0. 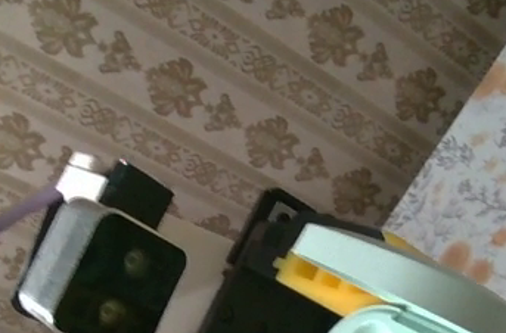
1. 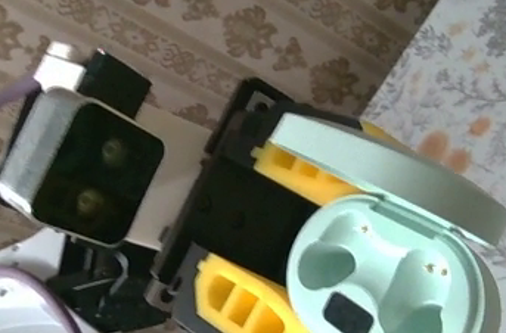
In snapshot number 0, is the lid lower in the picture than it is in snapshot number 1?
yes
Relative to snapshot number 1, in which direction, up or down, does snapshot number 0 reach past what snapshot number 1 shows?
up
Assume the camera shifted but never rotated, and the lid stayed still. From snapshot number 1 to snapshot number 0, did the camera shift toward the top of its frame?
yes
